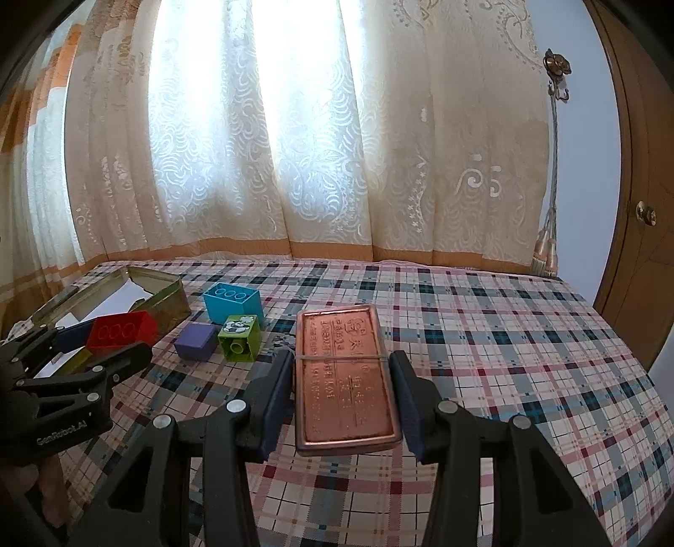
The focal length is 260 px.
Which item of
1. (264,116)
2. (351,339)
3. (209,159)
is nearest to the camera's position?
(351,339)

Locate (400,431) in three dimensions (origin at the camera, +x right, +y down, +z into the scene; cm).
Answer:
(2.3, 5.5, 8.7)

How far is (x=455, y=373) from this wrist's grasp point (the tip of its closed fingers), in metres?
0.141

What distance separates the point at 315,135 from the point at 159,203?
1.167ft

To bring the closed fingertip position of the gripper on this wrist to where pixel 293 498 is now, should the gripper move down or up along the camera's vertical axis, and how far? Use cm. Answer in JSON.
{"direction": "down", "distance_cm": 9.3}

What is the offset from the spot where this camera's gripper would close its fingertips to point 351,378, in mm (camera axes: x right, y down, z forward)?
(4, 1, -24)

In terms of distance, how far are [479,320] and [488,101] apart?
323 mm

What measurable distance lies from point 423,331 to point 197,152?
507 mm

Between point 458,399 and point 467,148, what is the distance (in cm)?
33.9

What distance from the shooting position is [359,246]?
0.430m

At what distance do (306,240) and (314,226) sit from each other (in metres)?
0.034

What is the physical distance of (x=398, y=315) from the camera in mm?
300

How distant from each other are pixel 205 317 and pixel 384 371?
10.75 inches

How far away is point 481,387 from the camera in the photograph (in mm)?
193

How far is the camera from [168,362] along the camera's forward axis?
0.223 metres

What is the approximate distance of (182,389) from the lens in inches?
7.65

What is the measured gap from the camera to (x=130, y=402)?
0.547ft

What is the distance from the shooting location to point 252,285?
377 millimetres

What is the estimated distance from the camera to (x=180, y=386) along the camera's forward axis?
19.7 centimetres

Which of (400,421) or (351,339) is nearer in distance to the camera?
(400,421)

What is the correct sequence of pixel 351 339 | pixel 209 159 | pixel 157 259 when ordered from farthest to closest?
1. pixel 157 259
2. pixel 209 159
3. pixel 351 339

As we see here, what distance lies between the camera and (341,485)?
5.09 inches

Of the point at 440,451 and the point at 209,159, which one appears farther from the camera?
the point at 209,159

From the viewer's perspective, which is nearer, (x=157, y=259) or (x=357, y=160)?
(x=357, y=160)

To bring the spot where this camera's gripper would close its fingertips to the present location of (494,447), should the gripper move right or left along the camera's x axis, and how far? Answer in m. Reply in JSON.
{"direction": "right", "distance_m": 0.047}

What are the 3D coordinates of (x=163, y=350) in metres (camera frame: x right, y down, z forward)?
(-0.200, 0.068, 0.239)

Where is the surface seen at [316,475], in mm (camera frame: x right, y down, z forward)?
(-15, 120, 136)
